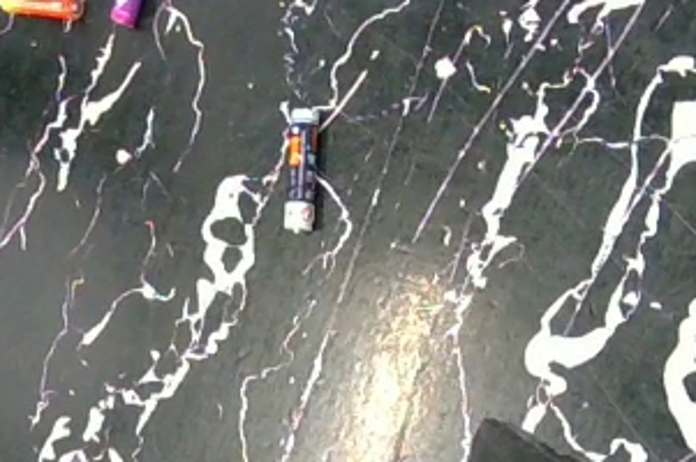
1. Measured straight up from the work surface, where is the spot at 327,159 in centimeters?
0.0 centimeters
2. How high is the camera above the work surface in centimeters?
29.2 centimeters
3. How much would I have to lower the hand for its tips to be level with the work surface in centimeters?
16.6 centimeters
